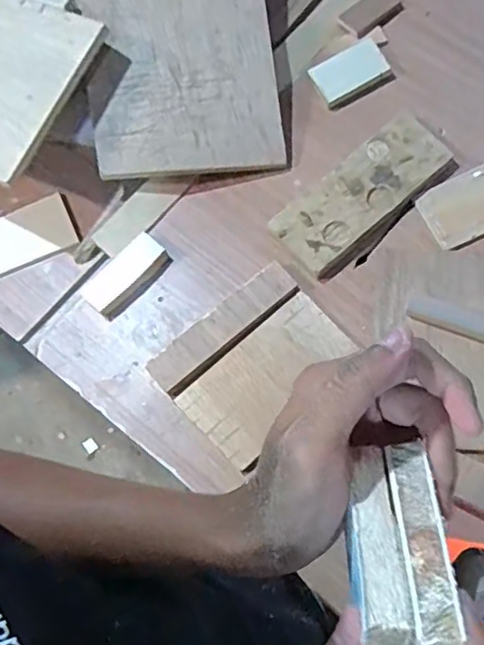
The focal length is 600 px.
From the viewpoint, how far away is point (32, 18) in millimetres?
801

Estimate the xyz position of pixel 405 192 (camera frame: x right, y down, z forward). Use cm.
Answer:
(20.8, -16.0, 76.2)

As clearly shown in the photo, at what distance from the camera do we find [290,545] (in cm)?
23.4

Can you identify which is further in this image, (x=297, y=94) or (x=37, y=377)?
(x=37, y=377)

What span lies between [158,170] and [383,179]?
0.280m

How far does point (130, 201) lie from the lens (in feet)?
2.651

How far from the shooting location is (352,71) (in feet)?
2.764

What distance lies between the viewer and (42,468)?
0.345m

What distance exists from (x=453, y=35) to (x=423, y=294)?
15.29 inches

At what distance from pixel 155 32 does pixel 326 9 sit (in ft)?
0.795

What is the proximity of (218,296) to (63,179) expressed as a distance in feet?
0.821

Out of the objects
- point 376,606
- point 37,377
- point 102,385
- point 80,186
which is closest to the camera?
point 376,606

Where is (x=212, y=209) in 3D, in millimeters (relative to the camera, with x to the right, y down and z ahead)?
(-33, -138, 800)

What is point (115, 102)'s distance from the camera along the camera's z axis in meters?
0.800

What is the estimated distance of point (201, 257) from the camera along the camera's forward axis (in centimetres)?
78.0

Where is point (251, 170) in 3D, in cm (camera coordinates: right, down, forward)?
(1.6, -18.8, 80.7)

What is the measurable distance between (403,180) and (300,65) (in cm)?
22.5

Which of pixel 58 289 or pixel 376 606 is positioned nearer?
pixel 376 606

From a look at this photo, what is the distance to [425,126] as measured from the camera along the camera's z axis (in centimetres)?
79.3

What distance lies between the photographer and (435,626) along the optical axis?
192 millimetres

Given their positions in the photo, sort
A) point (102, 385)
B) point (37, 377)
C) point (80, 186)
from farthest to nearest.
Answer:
1. point (37, 377)
2. point (80, 186)
3. point (102, 385)

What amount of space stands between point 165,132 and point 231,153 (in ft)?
0.275
